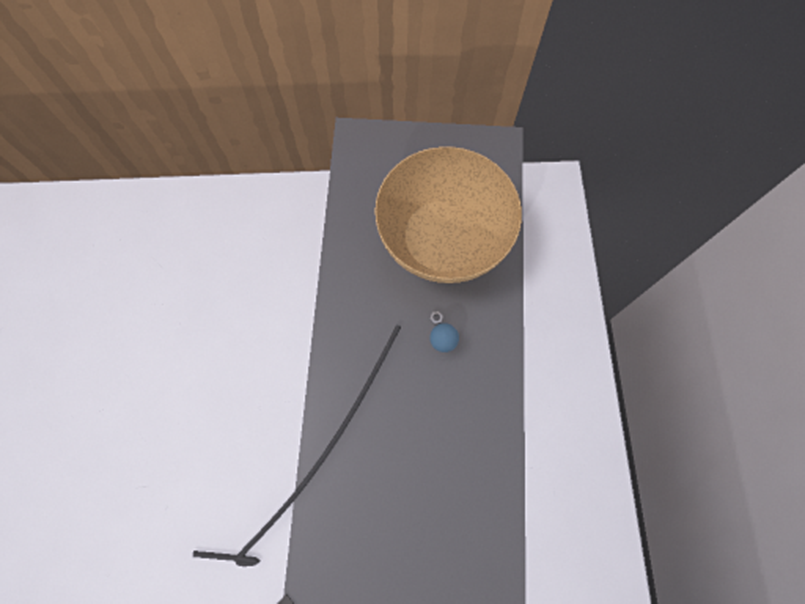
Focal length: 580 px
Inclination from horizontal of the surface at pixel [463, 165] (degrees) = 70
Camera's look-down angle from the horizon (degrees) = 72
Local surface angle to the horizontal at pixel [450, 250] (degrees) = 0
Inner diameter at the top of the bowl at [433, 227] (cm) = 15.6
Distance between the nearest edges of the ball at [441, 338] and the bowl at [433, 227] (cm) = 4.5
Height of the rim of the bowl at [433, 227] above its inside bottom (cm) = 6.4
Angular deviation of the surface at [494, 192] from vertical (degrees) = 26
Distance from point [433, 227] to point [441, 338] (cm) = 14.7
